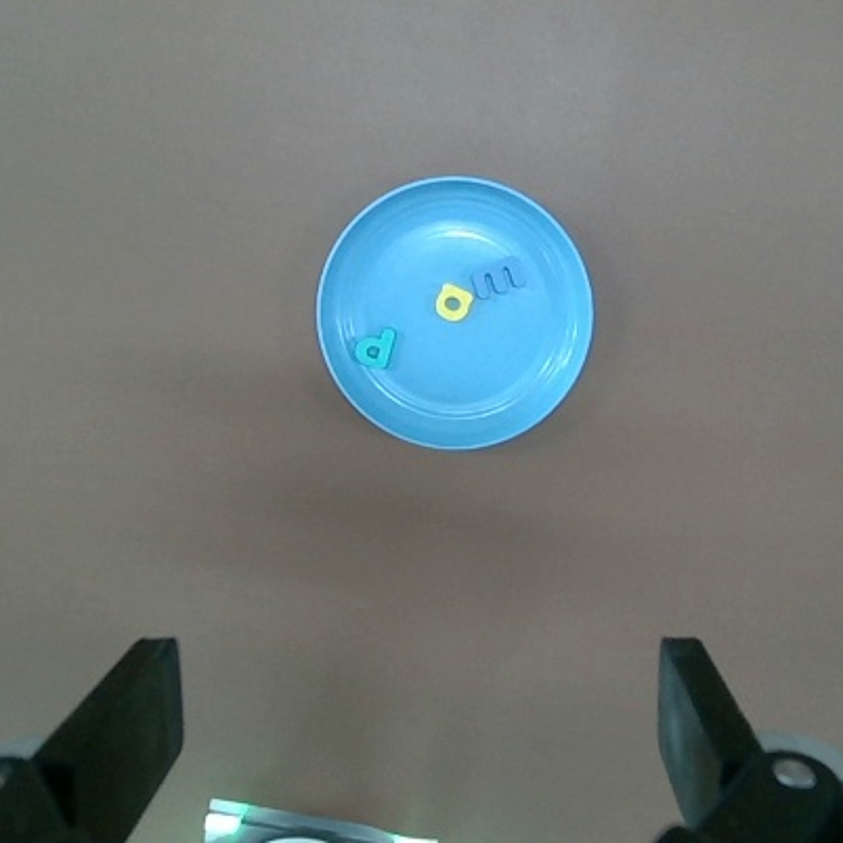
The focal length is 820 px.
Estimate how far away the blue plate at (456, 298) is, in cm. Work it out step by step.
Real size ≈ 19.7 cm
Edge pixels: (358, 216), (552, 410)
Apparent size = √((552 − 358)² + (410 − 216)²) = 274 px
Distance = focal length × real size ÷ apparent size = 820 × 19.7 ÷ 274 = 59.0 cm
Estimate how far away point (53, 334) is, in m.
0.605
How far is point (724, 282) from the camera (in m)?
0.608
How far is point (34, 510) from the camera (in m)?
0.628
